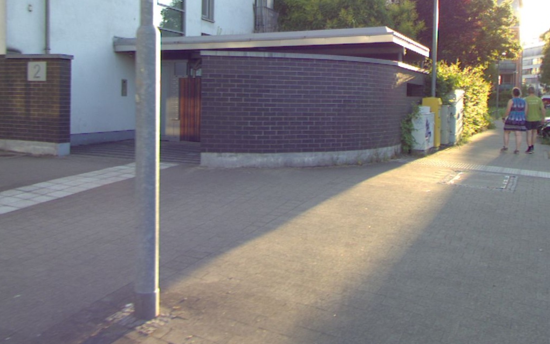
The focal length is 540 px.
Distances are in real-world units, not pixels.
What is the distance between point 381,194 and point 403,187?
2.15 ft

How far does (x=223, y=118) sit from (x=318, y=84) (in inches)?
72.3

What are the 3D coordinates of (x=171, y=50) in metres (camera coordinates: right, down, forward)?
(-2.83, -3.19, 14.27)

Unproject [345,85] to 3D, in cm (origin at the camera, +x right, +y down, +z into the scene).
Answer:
(132, -156, 997)

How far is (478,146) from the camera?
14.5m

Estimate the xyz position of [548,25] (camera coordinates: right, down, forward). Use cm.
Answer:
(1831, -948, 3614)

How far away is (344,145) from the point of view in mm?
10127

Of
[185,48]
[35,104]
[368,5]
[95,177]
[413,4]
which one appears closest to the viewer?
[95,177]

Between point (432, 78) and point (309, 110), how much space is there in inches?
242

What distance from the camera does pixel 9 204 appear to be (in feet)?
21.2

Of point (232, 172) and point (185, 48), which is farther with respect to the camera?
point (185, 48)

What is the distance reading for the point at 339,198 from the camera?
723 cm

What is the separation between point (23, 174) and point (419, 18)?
66.2 ft

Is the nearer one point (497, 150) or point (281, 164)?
point (281, 164)

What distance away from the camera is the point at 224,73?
9209 mm

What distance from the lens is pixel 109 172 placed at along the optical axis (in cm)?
857

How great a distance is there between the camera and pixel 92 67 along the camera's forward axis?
13.2m

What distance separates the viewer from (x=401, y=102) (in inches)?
460

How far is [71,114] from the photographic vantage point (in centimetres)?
1268

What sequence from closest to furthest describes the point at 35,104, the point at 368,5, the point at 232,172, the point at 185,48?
the point at 232,172 < the point at 35,104 < the point at 185,48 < the point at 368,5

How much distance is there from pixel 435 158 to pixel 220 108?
4.83m

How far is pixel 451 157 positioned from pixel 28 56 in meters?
9.17

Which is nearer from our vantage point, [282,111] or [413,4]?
[282,111]
